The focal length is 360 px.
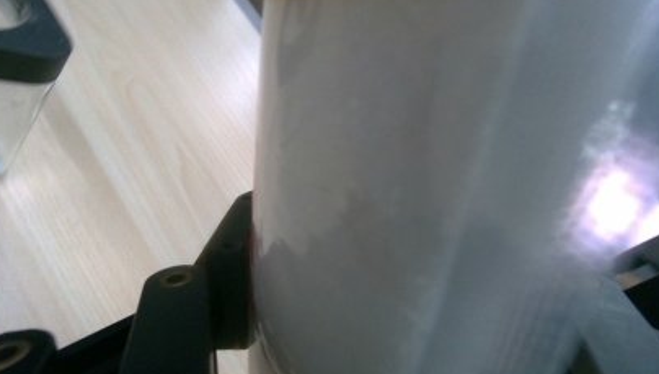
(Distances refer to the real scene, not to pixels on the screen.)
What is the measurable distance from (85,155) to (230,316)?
20.1 centimetres

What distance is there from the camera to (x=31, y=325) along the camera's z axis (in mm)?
146

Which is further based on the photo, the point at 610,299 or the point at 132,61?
the point at 132,61

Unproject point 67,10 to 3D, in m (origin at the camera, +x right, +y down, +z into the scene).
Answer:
(-0.214, -0.144, 0.284)

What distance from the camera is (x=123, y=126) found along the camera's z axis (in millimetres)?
251

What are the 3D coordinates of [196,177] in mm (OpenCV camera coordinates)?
(-104, -8, 275)

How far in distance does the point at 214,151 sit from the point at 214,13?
301 millimetres

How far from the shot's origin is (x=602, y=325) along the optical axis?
5.9cm

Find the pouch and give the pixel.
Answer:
(434, 190)

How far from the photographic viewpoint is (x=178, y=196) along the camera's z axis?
0.819 feet

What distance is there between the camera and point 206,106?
0.348 m

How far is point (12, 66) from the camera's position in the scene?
12.6 cm

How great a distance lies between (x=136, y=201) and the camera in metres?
0.221

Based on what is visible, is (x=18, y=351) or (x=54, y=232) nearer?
(x=18, y=351)

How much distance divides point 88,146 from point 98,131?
0.056 feet

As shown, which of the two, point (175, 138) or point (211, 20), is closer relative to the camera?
point (175, 138)

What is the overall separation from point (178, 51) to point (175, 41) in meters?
0.017

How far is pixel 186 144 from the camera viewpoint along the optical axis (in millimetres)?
291
